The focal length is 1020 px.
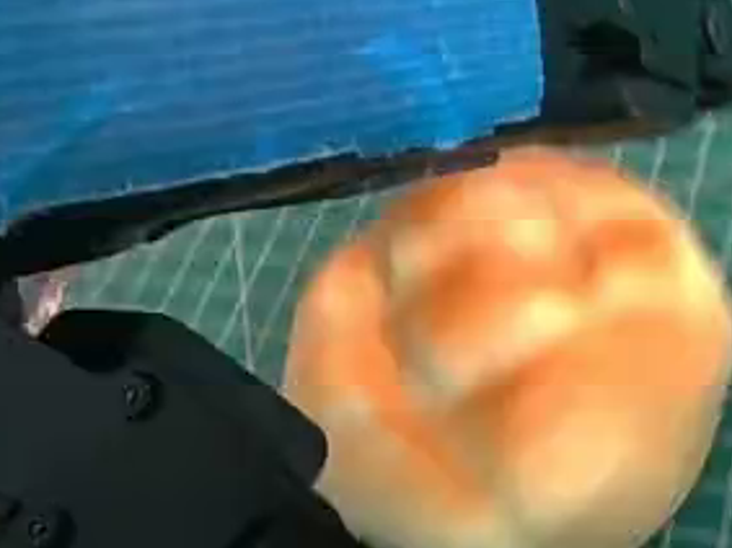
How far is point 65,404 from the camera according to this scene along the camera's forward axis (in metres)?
0.08

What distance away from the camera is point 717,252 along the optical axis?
19.5cm

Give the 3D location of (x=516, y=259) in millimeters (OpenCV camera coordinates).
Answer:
(23, -2, 151)

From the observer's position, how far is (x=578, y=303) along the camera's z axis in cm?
14.7

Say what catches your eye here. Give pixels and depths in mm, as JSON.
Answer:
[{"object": "bun", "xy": [510, 352], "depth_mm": 147}]

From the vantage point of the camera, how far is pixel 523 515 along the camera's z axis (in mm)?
144

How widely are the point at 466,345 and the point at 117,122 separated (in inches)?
3.60

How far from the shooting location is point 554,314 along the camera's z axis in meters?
0.15

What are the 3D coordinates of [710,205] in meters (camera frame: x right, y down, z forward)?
(0.071, -0.014, 0.202)

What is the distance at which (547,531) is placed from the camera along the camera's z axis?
0.14 metres

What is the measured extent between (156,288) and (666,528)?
0.13 m

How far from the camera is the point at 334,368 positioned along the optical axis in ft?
0.52

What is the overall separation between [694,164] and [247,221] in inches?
4.13

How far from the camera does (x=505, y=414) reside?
145 mm
